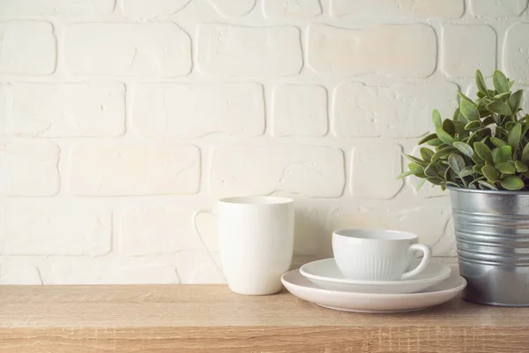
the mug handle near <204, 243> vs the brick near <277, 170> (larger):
The brick
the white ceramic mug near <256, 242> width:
108 mm
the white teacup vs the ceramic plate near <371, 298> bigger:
The ceramic plate
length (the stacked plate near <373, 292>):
183 mm
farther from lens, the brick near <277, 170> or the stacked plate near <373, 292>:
The brick
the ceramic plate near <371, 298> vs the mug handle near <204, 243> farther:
The mug handle
